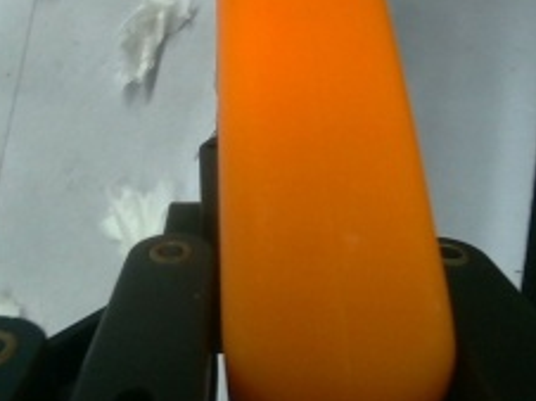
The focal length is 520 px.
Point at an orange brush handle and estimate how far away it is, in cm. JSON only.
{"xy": [337, 307], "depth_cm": 6.5}
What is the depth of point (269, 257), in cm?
6.8
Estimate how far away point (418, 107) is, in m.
0.200
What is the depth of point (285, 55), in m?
0.082
